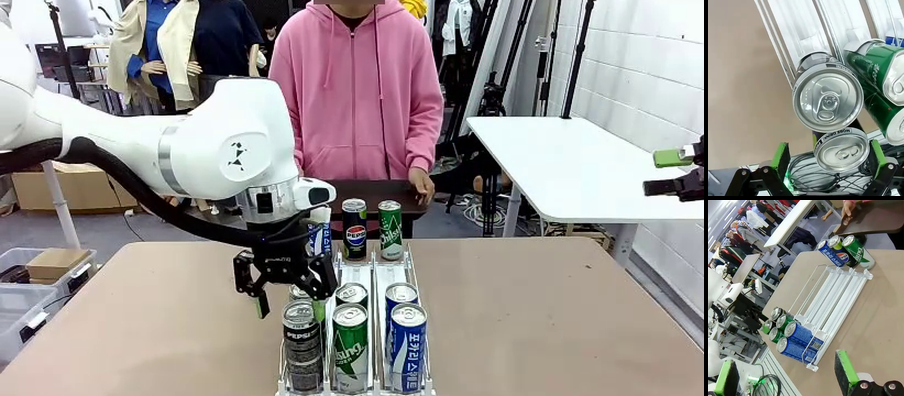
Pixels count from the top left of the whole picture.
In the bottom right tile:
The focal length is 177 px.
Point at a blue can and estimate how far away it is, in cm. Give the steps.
Location: (831, 256)
Opposite edges: (819, 242), (843, 266)
Span in the image = sqrt((843 - 819)^2 + (266 - 242)^2) = 34 px
Real span: about 14.1 cm
Distance = focal length * real span / span in the image = 177 * 14.1 / 34 = 73.4 cm
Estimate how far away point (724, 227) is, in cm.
436.9
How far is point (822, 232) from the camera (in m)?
3.29
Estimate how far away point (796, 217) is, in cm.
198.4
